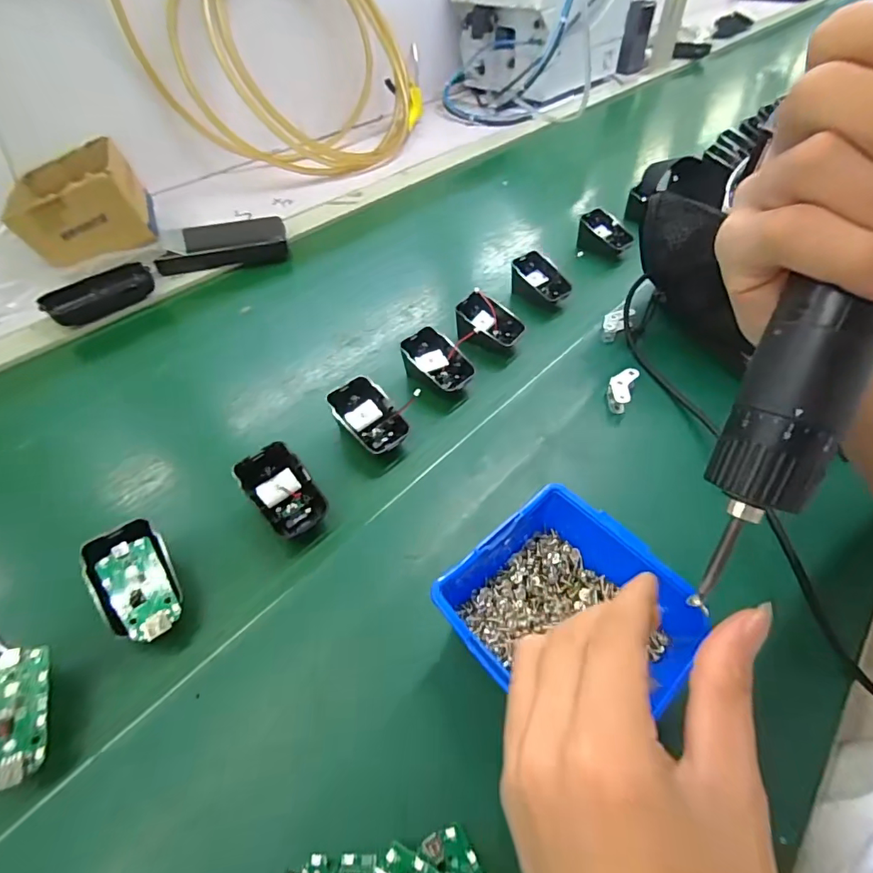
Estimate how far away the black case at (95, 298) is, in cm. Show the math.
Endpoints: (42, 311), (150, 270)
Physical size ≈ 13.0 cm
Size in pixels = sqrt((150 - 42)^2 + (311 - 270)^2) = 116 px
Focal length ≈ 480 px
Distance = focal length * physical size / size in pixels = 480 * 13.0 / 116 = 53.8 cm
